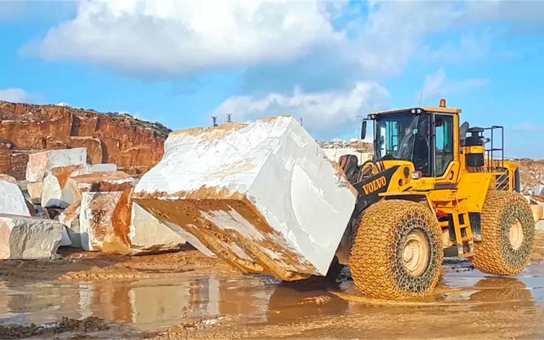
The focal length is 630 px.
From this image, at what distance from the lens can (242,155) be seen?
6797 mm

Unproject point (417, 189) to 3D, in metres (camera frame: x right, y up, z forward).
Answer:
(2.03, -0.27, 8.77)

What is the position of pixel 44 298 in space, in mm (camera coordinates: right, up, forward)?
(-2985, -1687, 8250)

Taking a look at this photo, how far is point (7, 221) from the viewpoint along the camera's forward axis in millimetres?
11070

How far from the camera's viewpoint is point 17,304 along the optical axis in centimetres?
787

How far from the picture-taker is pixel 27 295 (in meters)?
8.47

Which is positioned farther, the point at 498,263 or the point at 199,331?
the point at 498,263

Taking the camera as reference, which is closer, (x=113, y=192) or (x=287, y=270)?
(x=287, y=270)

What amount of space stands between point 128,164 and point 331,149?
24788 mm

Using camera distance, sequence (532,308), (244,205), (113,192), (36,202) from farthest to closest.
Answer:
(36,202)
(113,192)
(532,308)
(244,205)

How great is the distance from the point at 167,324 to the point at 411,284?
3.08 meters

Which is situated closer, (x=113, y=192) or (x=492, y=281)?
(x=492, y=281)

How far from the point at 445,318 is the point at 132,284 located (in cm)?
480

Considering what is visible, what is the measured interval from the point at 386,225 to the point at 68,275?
544 cm

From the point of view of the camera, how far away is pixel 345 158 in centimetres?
881

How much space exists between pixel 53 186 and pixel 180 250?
4916 mm

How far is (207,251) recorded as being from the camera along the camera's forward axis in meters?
8.12

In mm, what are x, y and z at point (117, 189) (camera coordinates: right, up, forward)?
(-3424, -423, 13969)

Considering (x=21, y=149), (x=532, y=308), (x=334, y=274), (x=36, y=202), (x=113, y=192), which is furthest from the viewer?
(x=21, y=149)

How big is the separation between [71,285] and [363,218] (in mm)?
4603

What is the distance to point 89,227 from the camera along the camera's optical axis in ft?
41.1

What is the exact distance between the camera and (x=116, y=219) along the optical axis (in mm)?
12094

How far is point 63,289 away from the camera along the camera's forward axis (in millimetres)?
8969
